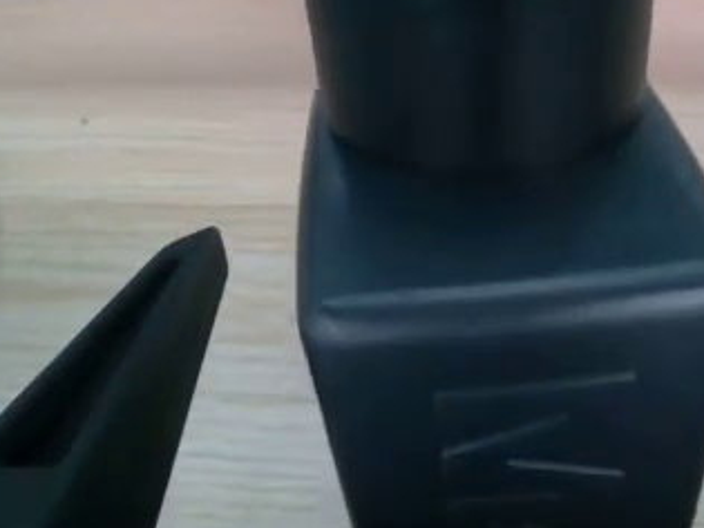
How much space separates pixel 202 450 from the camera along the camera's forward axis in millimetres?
187

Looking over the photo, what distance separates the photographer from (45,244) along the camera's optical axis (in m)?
0.265

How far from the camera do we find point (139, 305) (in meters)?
0.108

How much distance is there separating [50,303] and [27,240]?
4.0 cm

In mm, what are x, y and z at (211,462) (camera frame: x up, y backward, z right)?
(-48, -184, -34)

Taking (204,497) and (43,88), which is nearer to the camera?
(204,497)

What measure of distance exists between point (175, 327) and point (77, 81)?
0.998 ft

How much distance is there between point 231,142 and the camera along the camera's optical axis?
1.011ft

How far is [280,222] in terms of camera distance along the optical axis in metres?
0.258

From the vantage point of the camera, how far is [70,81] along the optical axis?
14.77 inches

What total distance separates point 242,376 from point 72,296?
0.070 meters

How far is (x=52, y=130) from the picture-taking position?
33.5 centimetres

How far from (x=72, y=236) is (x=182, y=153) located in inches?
2.32

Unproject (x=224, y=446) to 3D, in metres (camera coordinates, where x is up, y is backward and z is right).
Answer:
(-0.045, -0.187, -0.031)

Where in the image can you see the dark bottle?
(519, 390)

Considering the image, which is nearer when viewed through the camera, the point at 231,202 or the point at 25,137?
the point at 231,202

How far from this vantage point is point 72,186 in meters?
0.294

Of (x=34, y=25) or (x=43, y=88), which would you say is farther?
(x=34, y=25)
